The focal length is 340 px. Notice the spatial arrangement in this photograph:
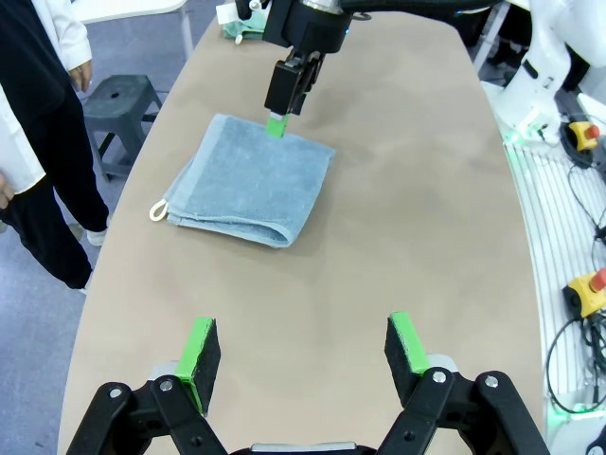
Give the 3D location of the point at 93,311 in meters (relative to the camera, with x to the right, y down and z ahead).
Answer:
(-0.255, 0.094, 0.359)

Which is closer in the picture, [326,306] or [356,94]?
[326,306]

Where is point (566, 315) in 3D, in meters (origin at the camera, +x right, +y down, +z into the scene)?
(0.541, 0.165, 0.539)

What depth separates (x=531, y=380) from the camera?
34.9 cm

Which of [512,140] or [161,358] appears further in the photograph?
[512,140]

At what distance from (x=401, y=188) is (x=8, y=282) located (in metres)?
1.759

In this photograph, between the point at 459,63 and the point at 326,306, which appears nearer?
the point at 326,306

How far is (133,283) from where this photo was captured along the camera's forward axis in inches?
14.93

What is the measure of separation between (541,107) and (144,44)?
2471 mm

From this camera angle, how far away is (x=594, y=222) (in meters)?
0.656

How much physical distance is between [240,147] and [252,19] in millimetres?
347

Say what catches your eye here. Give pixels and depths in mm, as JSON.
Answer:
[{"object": "grey stool", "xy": [118, 99], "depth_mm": 1180}]

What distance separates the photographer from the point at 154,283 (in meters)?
0.381

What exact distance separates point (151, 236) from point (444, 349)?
387mm

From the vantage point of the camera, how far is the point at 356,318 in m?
0.380

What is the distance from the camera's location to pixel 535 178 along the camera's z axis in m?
0.691

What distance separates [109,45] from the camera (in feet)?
6.743

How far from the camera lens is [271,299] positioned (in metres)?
0.383
